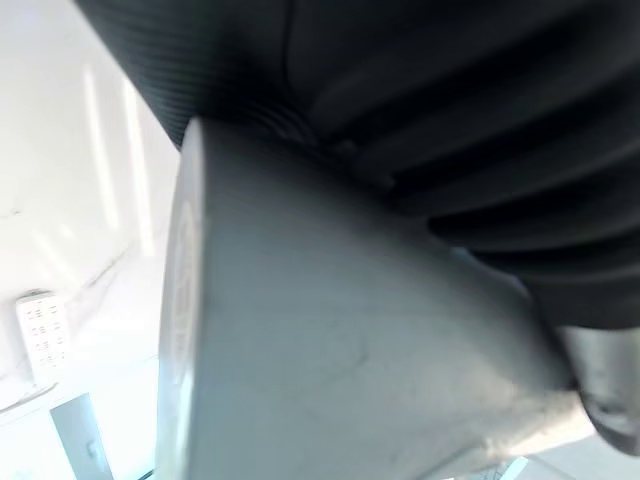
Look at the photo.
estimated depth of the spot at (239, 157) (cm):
7
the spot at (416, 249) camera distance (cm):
8
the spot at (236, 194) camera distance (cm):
6
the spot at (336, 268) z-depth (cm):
7
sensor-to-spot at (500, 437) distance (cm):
8
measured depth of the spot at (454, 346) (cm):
7
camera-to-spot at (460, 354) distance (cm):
8
